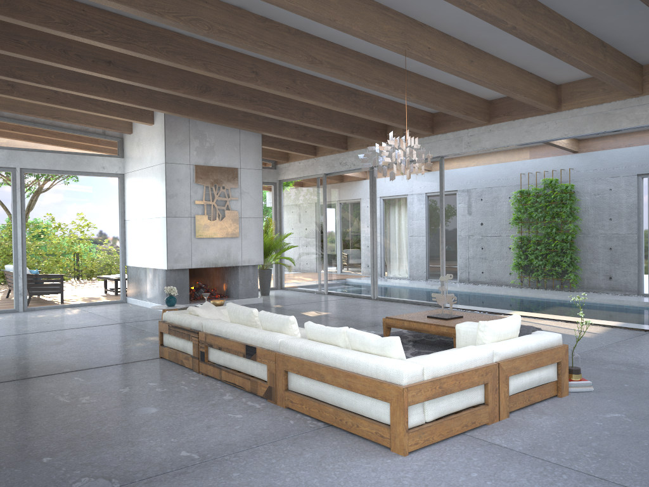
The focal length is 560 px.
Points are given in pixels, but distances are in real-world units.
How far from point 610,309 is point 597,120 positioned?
386cm

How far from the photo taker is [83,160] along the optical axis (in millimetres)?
11173

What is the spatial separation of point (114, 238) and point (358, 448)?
9.37 m

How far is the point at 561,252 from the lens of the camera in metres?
12.6

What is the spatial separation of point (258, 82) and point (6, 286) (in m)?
6.36

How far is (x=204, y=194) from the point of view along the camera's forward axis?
10491 mm

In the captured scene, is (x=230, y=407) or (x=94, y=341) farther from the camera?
(x=94, y=341)

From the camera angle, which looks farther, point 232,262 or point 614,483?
point 232,262

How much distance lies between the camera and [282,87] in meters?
8.06

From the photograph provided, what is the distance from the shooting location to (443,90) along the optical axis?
848cm

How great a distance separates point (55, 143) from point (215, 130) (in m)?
3.16

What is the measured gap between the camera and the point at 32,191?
34.9ft

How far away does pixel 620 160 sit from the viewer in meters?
11.7

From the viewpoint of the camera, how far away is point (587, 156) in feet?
40.3

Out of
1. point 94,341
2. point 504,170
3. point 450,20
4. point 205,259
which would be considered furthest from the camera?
point 504,170

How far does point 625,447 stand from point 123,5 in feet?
18.4

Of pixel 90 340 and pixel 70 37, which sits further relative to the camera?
pixel 90 340

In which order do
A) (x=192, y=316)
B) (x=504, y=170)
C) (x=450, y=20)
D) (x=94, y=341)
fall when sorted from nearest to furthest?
(x=192, y=316) < (x=450, y=20) < (x=94, y=341) < (x=504, y=170)

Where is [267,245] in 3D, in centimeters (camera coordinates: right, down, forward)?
(-128, 4, 1254)

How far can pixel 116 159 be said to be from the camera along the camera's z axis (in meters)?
11.6

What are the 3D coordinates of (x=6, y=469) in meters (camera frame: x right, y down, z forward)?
(-1.87, 1.33, 3.30)

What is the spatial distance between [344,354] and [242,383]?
138 centimetres

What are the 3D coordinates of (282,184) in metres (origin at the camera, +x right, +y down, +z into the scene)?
(-1.03, -1.48, 13.99)
